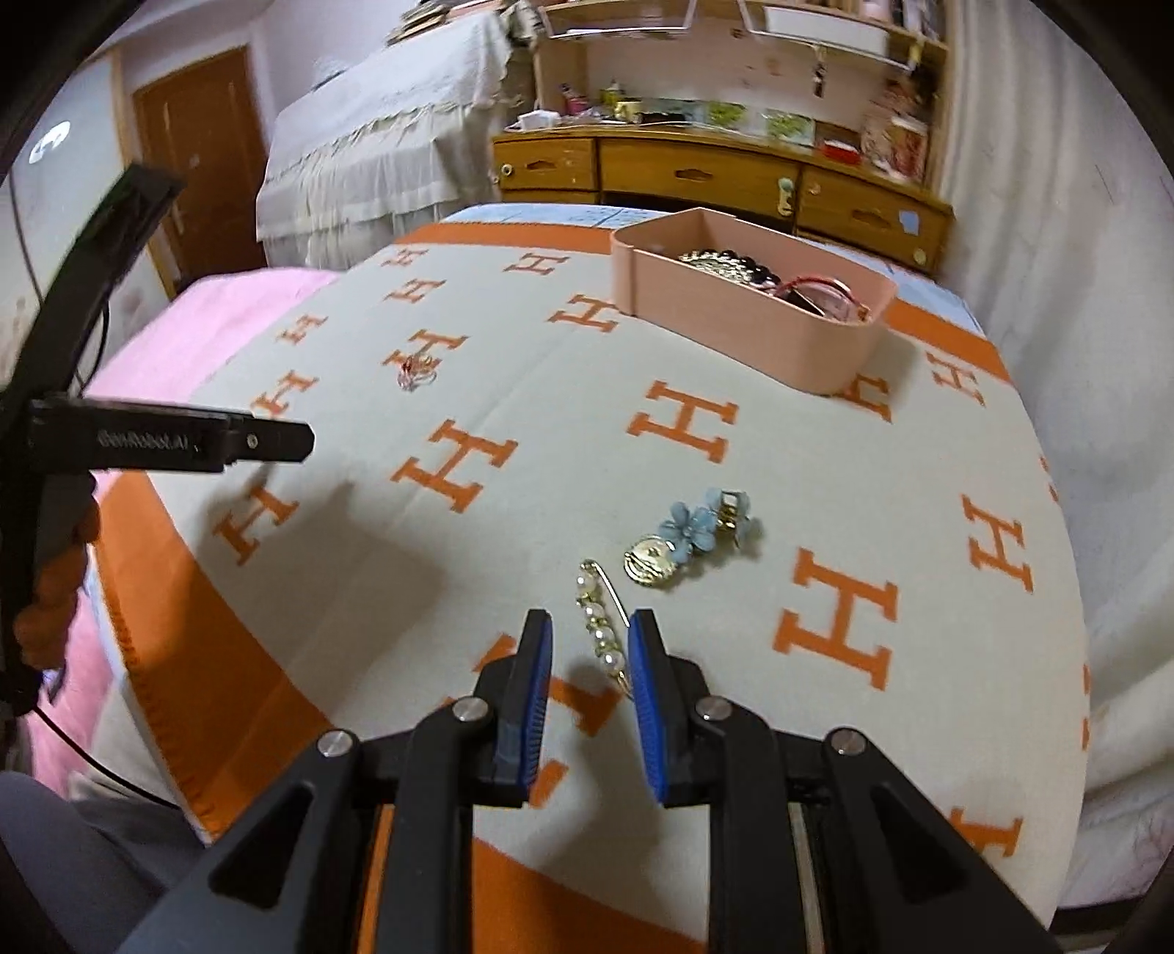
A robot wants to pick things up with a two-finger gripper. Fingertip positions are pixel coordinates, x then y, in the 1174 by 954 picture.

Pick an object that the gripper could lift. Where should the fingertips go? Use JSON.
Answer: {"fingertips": [[668, 498], [726, 579]]}

